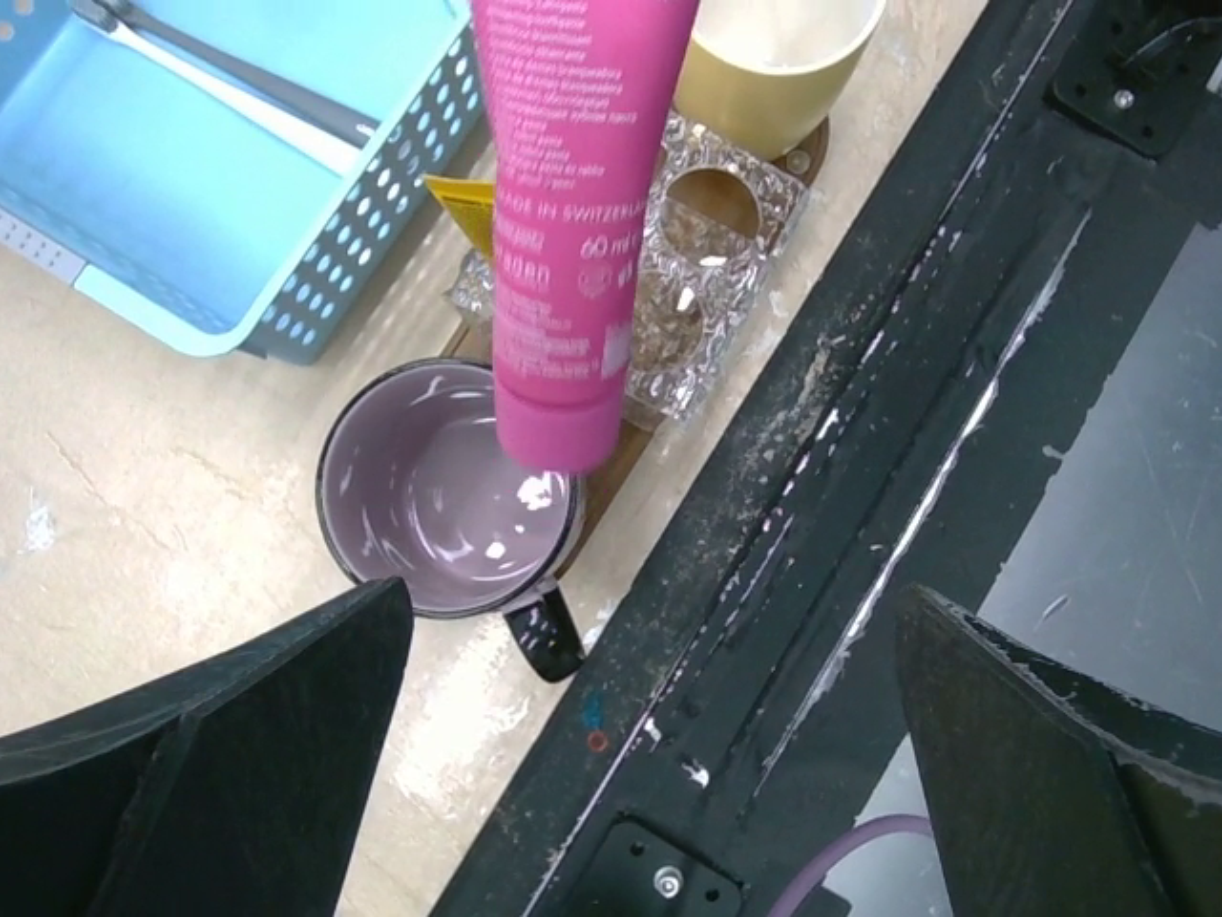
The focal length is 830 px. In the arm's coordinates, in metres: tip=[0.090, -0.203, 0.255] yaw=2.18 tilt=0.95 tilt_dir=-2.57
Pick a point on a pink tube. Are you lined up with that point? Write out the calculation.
Pink tube: at (581, 58)
Going straight down, the gripper lands at: (648, 571)
Error right in the picture ≈ -0.011 m
Error up in the picture ≈ 0.081 m
Picture right, in the arm's axes = (cos(yaw), sin(yaw)) = (cos(2.18), sin(2.18)) = (-0.572, 0.820)
Picture up, in the arm's axes = (-sin(yaw), cos(yaw)) = (-0.820, -0.572)
Move = error right × picture right + error up × picture up = -0.011 × (-0.572, 0.820) + 0.081 × (-0.820, -0.572) = (-0.060, -0.055) m
New position = tip + move = (0.090, -0.203) + (-0.060, -0.055) = (0.030, -0.258) m
Length of the move = √((-0.060)² + (-0.055)²) = 0.081 m
Lined up (within 0.02 m)? 0.081 ≥ 0.02, so no
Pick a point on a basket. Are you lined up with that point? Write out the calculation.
Basket: at (81, 153)
Going straight down, the gripper lands at: (648, 571)
Error right in the picture ≈ -0.274 m
Error up in the picture ≈ 0.198 m
Picture right, in the arm's axes = (cos(yaw), sin(yaw)) = (cos(2.18), sin(2.18)) = (-0.572, 0.820)
Picture up, in the arm's axes = (-sin(yaw), cos(yaw)) = (-0.820, -0.572)
Move = error right × picture right + error up × picture up = -0.274 × (-0.572, 0.820) + 0.198 × (-0.820, -0.572) = (-0.006, -0.338) m
New position = tip + move = (0.090, -0.203) + (-0.006, -0.338) = (0.084, -0.541) m
Length of the move = √((-0.006)² + (-0.338)²) = 0.338 m
Lined up (within 0.02 m)? 0.338 ≥ 0.02, so no
